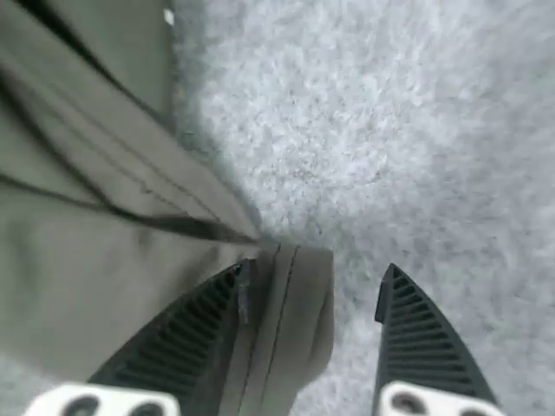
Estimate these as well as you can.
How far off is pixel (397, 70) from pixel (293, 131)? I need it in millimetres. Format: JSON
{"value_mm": 40}

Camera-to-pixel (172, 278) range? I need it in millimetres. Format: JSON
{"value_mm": 137}

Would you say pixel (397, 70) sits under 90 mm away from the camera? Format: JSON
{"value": false}

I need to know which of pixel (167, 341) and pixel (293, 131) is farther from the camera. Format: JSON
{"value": "pixel (293, 131)"}

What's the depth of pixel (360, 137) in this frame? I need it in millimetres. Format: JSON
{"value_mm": 137}

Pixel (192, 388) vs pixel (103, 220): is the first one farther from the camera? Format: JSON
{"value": false}

